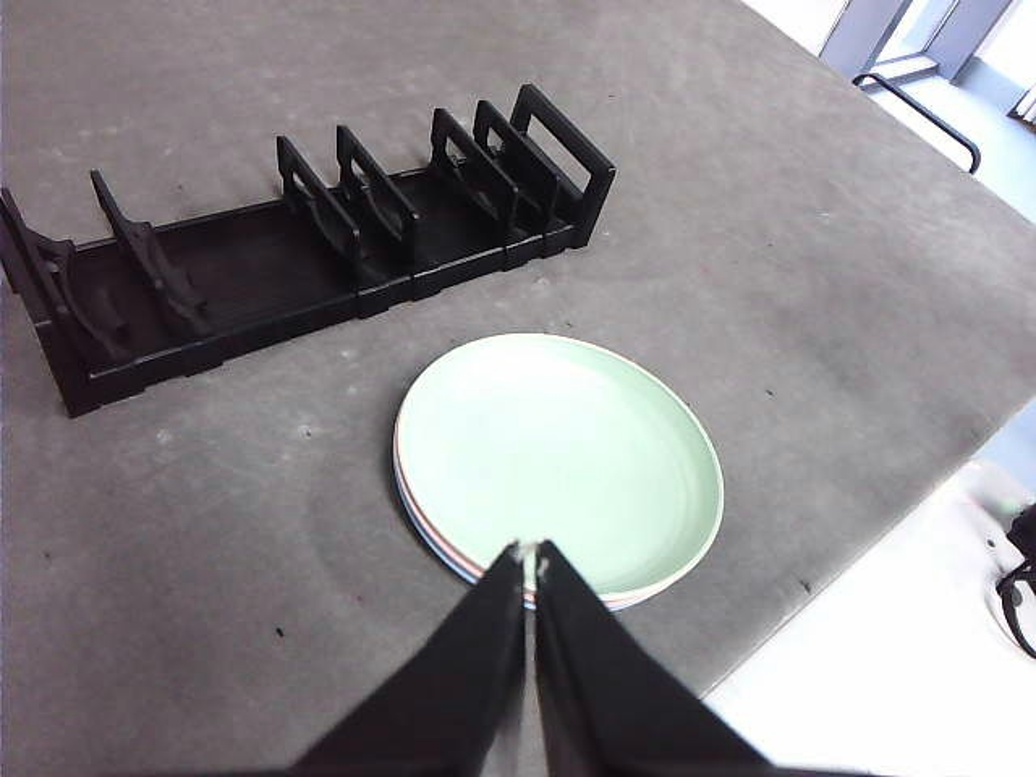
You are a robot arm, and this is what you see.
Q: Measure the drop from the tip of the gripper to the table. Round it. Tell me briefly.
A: The tips are 29 centimetres up.
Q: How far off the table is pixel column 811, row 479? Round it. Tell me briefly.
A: It's 0 centimetres up.
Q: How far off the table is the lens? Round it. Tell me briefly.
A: It's 40 centimetres up.
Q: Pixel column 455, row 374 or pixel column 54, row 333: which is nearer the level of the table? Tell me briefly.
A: It's pixel column 455, row 374.
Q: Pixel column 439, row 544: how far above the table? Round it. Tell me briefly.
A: It's 2 centimetres up.
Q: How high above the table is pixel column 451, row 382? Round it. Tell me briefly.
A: It's 2 centimetres up.
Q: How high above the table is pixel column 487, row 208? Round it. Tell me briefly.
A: Its height is 2 centimetres.
